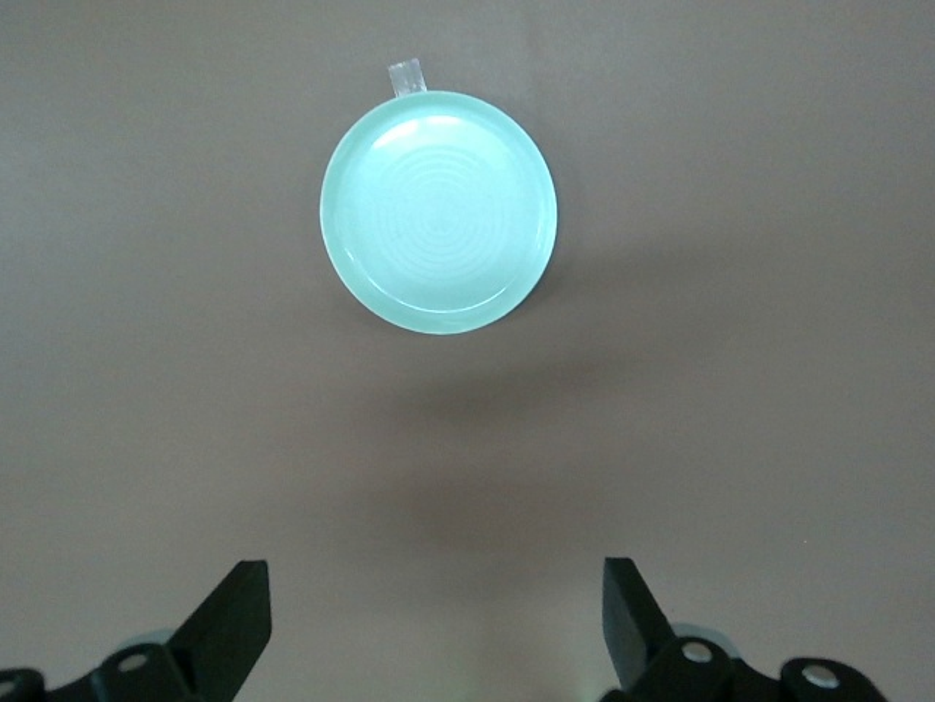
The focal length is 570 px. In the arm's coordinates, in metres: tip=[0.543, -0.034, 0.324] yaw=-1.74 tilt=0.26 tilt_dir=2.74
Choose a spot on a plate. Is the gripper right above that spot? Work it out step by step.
Plate: at (440, 212)
Going straight down, the gripper lands at: (482, 300)
Gap right in the image ≈ -0.032 m
Gap up in the image ≈ 0.071 m
Image right, in the arm's axes = (cos(yaw), sin(yaw)) = (cos(-1.74), sin(-1.74)) = (-0.168, -0.986)
Image up, in the arm's axes = (-sin(yaw), cos(yaw)) = (0.986, -0.168)
Move = gap right * image right + gap up * image up = -0.032 * (-0.168, -0.986) + 0.071 * (0.986, -0.168) = (0.075, 0.020) m
New position = tip + move = (0.543, -0.034) + (0.075, 0.020) = (0.618, -0.014) m
Distance to move = sqrt(0.075^2 + 0.020^2) = 0.078 m
Lined up (within 0.02 m)? 0.078 >= 0.02, so no
